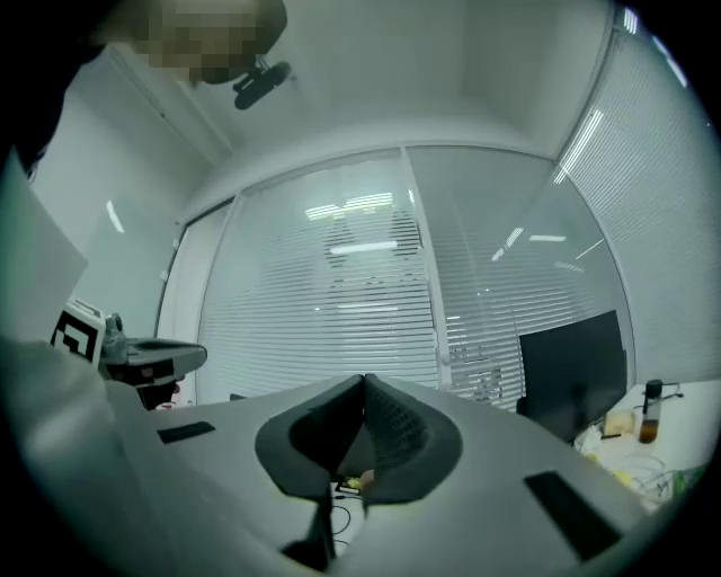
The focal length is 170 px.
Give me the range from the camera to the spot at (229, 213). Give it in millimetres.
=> ~1136 millimetres
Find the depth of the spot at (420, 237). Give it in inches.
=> ~27.7 inches
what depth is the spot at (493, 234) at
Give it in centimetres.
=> ~64.9 centimetres
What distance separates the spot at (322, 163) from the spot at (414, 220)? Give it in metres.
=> ~0.841 metres
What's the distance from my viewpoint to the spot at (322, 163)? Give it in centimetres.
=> ~106.0 centimetres
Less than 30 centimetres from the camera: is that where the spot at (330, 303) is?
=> no
